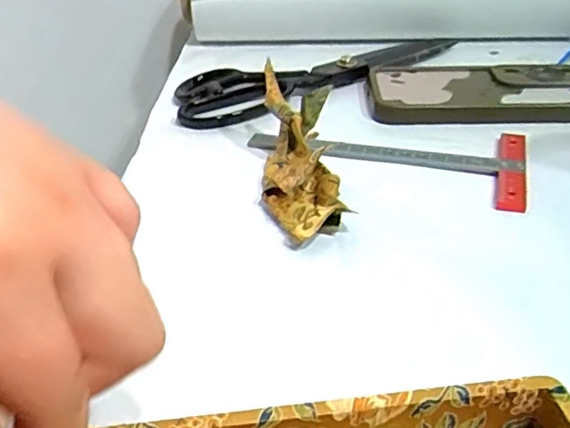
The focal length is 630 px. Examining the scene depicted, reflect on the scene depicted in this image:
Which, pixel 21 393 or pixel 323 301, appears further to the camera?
pixel 323 301

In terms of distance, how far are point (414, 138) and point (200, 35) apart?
0.799 ft

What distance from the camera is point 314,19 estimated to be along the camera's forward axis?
548 millimetres

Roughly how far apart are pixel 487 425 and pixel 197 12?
44.6 cm

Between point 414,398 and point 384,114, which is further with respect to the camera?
point 384,114

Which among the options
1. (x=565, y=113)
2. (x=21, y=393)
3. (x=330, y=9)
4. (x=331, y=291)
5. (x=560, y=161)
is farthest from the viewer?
(x=330, y=9)

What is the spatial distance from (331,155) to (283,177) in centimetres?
6.2

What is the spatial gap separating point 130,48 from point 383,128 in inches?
12.46

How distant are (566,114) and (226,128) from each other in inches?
9.00

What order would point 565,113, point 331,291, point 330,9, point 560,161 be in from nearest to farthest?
point 331,291 → point 560,161 → point 565,113 → point 330,9

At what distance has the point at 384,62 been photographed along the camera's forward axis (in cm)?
50.2

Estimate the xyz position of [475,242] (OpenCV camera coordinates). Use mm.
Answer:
(98, 15, 322)

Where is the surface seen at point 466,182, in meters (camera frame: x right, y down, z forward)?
(0.104, -0.018, 0.358)

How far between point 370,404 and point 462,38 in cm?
43.9

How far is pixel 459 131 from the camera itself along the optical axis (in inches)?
16.68

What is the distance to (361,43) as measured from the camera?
0.564 meters

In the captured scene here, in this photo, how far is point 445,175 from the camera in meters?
0.366

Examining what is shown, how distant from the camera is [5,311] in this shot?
0.452 ft

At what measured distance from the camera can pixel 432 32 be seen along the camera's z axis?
0.548 meters

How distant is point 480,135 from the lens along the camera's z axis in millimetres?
423

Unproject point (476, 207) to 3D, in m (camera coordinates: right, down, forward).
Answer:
(0.104, -0.004, 0.340)

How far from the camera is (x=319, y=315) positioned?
308 mm

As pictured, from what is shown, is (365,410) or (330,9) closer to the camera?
(365,410)
